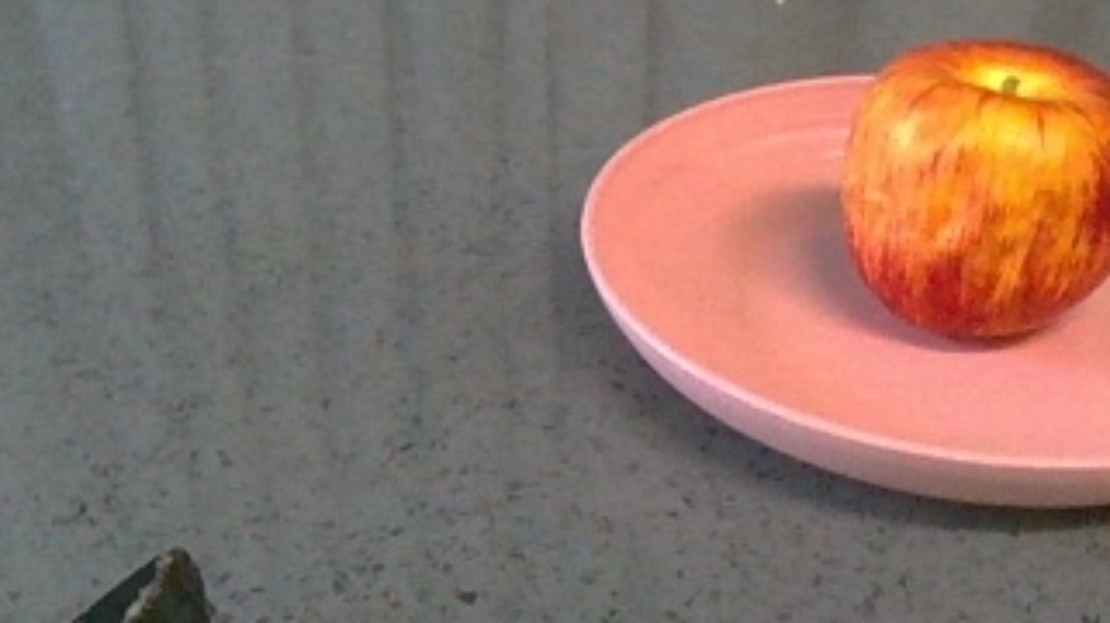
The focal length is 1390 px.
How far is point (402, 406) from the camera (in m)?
0.322
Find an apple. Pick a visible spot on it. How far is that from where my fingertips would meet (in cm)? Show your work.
Where the fingertips would meet: at (763, 570), depth: about 10.2 cm
Apple: at (994, 157), depth: about 30.0 cm
Forward = object depth - fingertip depth = 30.0 - 10.2 = 19.8 cm
Right of the fingertips: about 6.8 cm
Down from the fingertips: about -4.8 cm
Total distance = sqrt(forward^2 + right^2 + down^2) = sqrt(19.8^2 + 6.8^2 + (-4.8)^2) = 21.5 cm
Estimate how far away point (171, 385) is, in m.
0.330
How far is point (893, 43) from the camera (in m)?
0.550
